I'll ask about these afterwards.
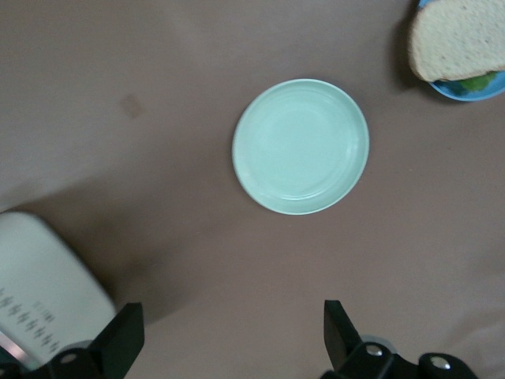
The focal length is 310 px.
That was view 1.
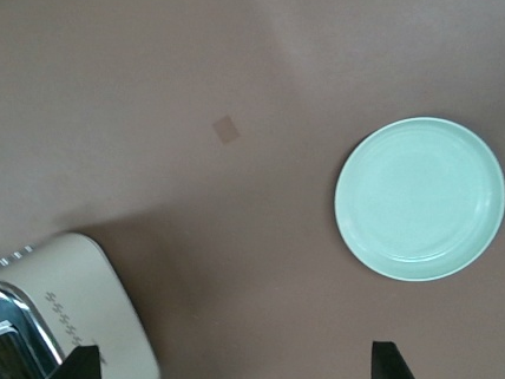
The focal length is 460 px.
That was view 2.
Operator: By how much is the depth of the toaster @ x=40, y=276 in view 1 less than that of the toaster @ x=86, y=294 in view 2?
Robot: 112mm
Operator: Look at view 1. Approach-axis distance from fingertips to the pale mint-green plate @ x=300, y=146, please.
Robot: 306mm
